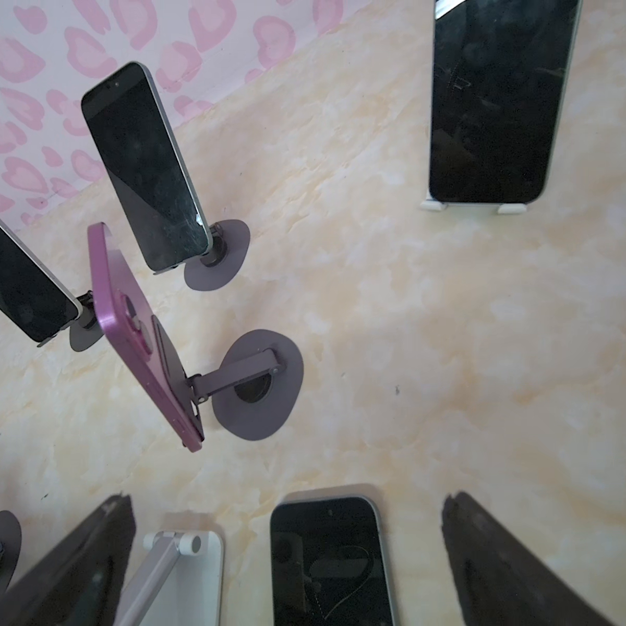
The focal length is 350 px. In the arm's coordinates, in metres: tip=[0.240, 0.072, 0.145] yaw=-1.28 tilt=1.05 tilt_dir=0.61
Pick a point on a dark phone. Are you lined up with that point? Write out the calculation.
Dark phone: at (327, 555)
Spot straight below the gripper: (398, 517)
Gap right in the image ≈ -0.042 m
Gap up in the image ≈ -0.018 m
Image right, in the arm's axes = (cos(yaw), sin(yaw)) = (cos(-1.28), sin(-1.28)) = (0.287, -0.958)
Image up, in the arm's axes = (-sin(yaw), cos(yaw)) = (0.958, 0.287)
Move = gap right × image right + gap up × image up = -0.042 × (0.287, -0.958) + (-0.018) × (0.958, 0.287) = (-0.029, 0.035) m
Goal = tip + move = (0.240, 0.072) + (-0.029, 0.035) = (0.211, 0.107) m
Distance to move = √((-0.029)² + 0.035²) = 0.045 m
Lined up (within 0.02 m)? 0.045 ≥ 0.02, so no
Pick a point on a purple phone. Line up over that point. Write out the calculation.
Purple phone: at (132, 329)
Spot straight below the gripper: (398, 517)
Gap right in the image ≈ -0.071 m
Gap up in the image ≈ 0.068 m
Image right, in the arm's axes = (cos(yaw), sin(yaw)) = (cos(-1.28), sin(-1.28)) = (0.287, -0.958)
Image up, in the arm's axes = (-sin(yaw), cos(yaw)) = (0.958, 0.287)
Move = gap right × image right + gap up × image up = -0.071 × (0.287, -0.958) + 0.068 × (0.958, 0.287) = (0.045, 0.088) m
Goal = tip + move = (0.240, 0.072) + (0.045, 0.088) = (0.285, 0.160) m
Distance to move = √(0.045² + 0.088²) = 0.099 m
Lined up before moving (within 0.02 m)? 0.099 ≥ 0.02, so no
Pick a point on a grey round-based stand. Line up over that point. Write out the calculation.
Grey round-based stand: at (209, 272)
Spot straight below the gripper: (398, 517)
Gap right in the image ≈ -0.159 m
Gap up in the image ≈ 0.214 m
Image right, in the arm's axes = (cos(yaw), sin(yaw)) = (cos(-1.28), sin(-1.28)) = (0.287, -0.958)
Image up, in the arm's axes = (-sin(yaw), cos(yaw)) = (0.958, 0.287)
Move = gap right × image right + gap up × image up = -0.159 × (0.287, -0.958) + 0.214 × (0.958, 0.287) = (0.159, 0.214) m
Goal = tip + move = (0.240, 0.072) + (0.159, 0.214) = (0.399, 0.286) m
Distance to move = √(0.159² + 0.214²) = 0.267 m
Lined up before moving (within 0.02 m)? 0.267 ≥ 0.02, so no
